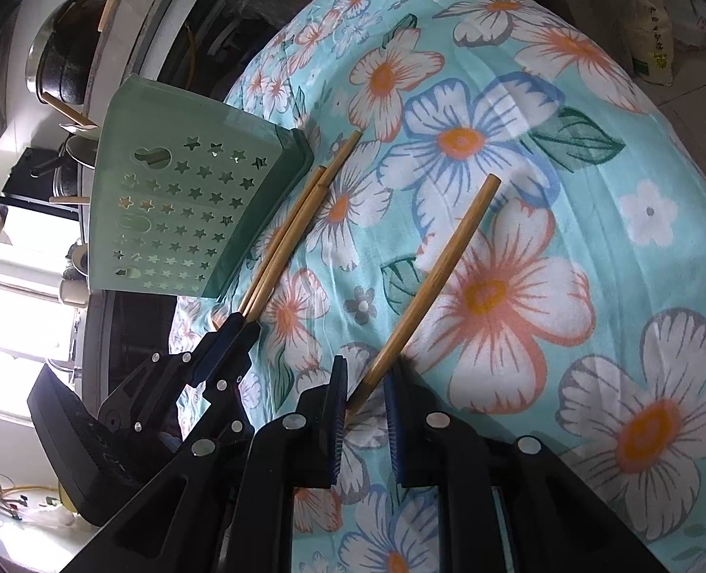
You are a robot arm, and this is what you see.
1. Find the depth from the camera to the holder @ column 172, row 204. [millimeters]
179mm
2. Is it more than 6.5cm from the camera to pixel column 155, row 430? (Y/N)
Y
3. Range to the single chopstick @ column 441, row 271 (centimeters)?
9.4cm
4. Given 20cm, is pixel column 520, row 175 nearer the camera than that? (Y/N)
Y
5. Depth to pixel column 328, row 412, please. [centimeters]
8.8cm
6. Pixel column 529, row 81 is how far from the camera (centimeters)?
7.3cm
